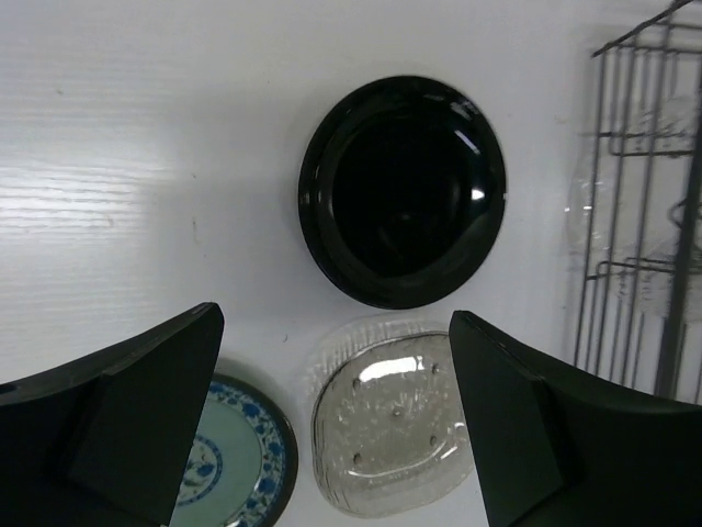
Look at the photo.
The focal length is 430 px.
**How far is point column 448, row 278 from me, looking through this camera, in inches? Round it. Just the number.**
12

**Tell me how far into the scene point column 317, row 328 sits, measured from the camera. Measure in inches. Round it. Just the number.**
12

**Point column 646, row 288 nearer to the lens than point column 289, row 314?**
No.

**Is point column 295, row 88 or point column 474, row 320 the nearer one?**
point column 474, row 320

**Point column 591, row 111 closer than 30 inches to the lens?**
Yes.

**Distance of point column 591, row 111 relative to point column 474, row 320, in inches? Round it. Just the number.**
11

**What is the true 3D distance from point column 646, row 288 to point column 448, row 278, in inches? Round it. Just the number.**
9

